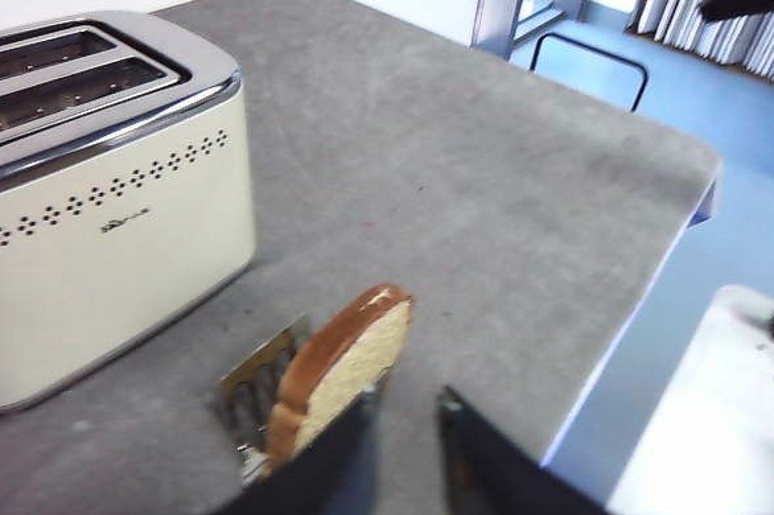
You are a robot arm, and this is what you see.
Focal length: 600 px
Would the gripper have to move left or right to meet the bread?
left
What forward distance along the gripper's pointing direction separates the fingertips from the small logo, in cm?
23.7 centimetres
The bread is how far from the camera, in cm?
31.3 centimetres
how far left-right is the small logo relative to the hand
Answer in cm.
left: 17.9 centimetres
